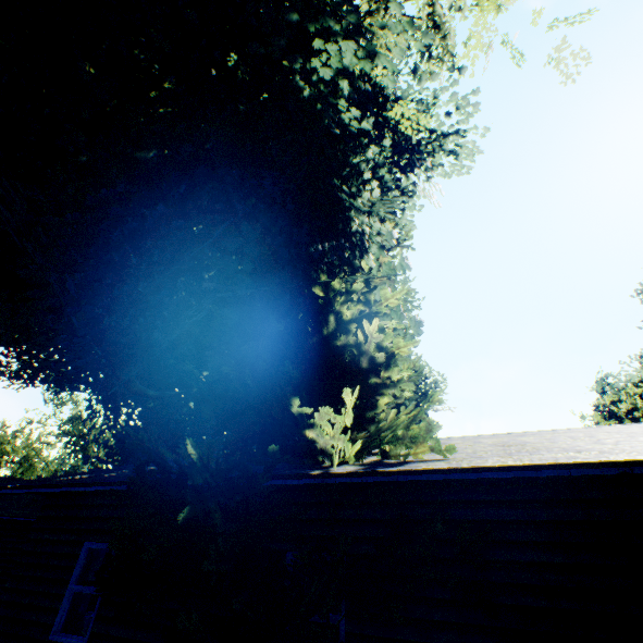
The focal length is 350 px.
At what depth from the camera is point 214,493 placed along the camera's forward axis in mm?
4720

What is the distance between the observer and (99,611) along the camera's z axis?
21.4ft

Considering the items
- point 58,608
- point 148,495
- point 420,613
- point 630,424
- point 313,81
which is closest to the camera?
point 420,613

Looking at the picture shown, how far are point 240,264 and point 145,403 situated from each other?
4.96m

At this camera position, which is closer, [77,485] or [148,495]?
[148,495]

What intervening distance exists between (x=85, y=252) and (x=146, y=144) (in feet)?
10.1

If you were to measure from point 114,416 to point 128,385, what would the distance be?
3.58 meters

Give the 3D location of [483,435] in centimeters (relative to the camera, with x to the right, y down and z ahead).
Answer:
(462, 326, 986)

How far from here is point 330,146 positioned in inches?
302

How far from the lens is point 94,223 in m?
6.31

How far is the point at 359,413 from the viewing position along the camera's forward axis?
7388mm

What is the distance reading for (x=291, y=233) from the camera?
809 centimetres

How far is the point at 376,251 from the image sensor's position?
8061mm

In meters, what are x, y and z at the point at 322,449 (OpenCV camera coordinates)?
(0.02, 2.13, 5.74)

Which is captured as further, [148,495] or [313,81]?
[313,81]

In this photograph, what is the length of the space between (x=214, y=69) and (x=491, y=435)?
10.9m

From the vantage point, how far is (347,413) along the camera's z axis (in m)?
4.98

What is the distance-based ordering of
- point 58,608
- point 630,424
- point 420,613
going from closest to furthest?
point 420,613 → point 58,608 → point 630,424

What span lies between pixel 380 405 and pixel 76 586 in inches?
282

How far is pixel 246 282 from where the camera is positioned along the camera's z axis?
26.3 ft

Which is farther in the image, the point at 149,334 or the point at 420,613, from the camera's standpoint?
the point at 149,334

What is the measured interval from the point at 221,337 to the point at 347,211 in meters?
4.00

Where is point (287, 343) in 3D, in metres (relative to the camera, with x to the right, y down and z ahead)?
(-0.75, 0.48, 7.68)
